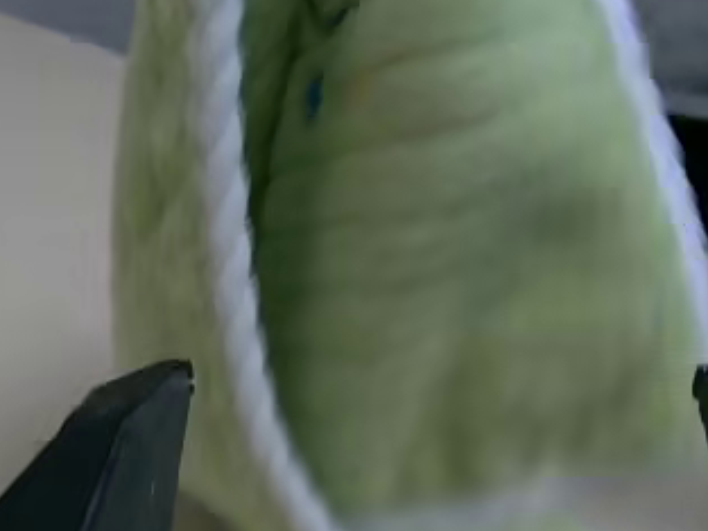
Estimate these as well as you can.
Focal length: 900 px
Find the depth of the spot at (641, 491).
1: 25 centimeters
2: 38 centimeters
2
I want to know how far the spot at (335, 249) is from the spot at (342, 489).
1: 2 centimeters
2: 5 centimeters
3: 4 centimeters
4: 3 centimeters
2
Camera distance of the spot at (342, 489)?
1: 13 centimeters
2: 20 centimeters
2
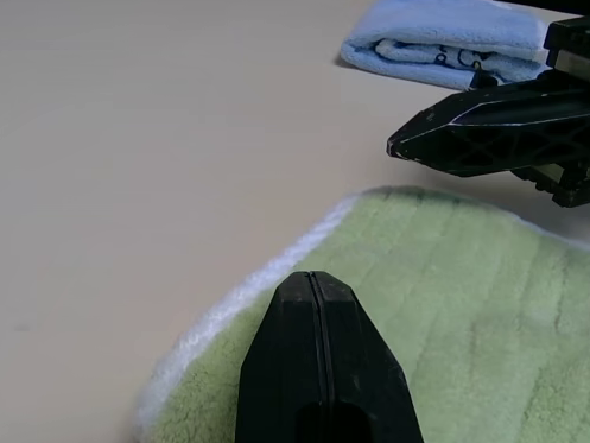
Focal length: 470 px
Find the depth of the spot at (422, 46).
1: 14 centimeters
2: 24 centimeters
3: 39 centimeters
4: 9 centimeters
3
I want to know how far the spot at (589, 156) is from the spot at (253, 45).
1: 33 centimeters
2: 49 centimeters
1
Camera distance of the spot at (253, 45)?
1: 24 centimeters
2: 44 centimeters
2
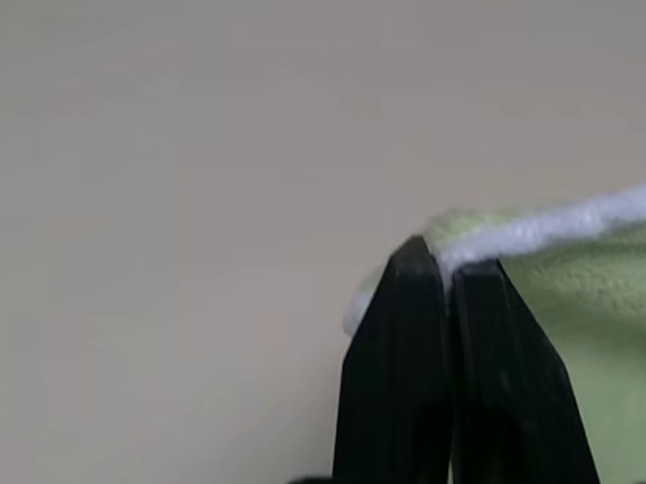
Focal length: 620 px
Find the depth of the spot at (391, 476).
1: 12 centimeters
2: 7 centimeters
3: 4 centimeters
4: 2 centimeters
2
I want to know how far the spot at (66, 282) is from the spot at (287, 388).
1: 11 centimeters
2: 19 centimeters
3: 31 centimeters
1
Camera distance of the spot at (66, 282)?
1: 27 centimeters
2: 16 centimeters
1
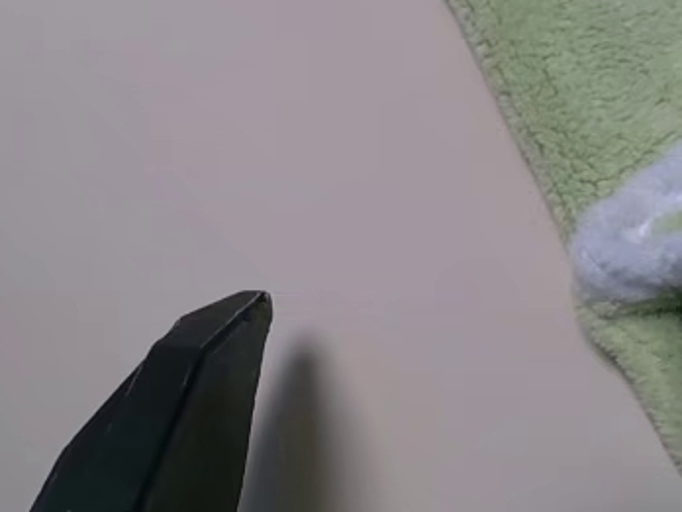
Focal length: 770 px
Find the depth of the spot at (432, 16).
1: 39 centimeters
2: 18 centimeters
2
I want to know how far the spot at (292, 387) is from the spot at (443, 407). Use cm.
3 centimeters
Camera distance of the spot at (97, 55)?
1: 74 centimeters
2: 9 centimeters
3: 19 centimeters
4: 37 centimeters
3
